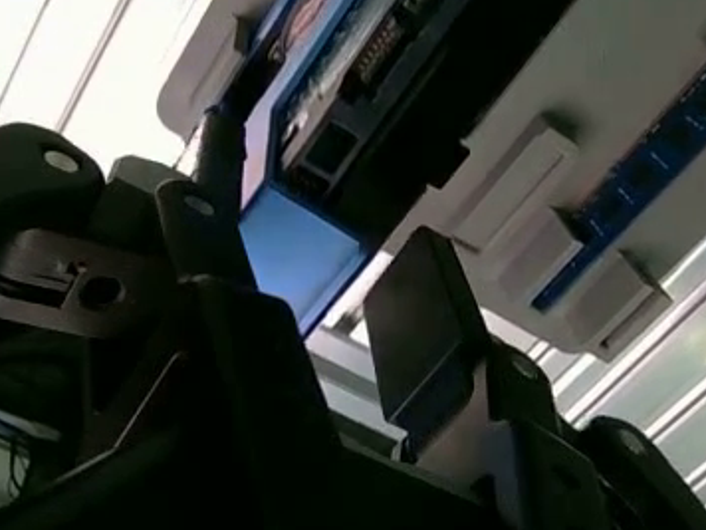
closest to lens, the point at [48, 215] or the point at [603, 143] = The point at [48, 215].
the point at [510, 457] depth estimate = 9.7 cm.
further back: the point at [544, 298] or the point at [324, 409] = The point at [544, 298].
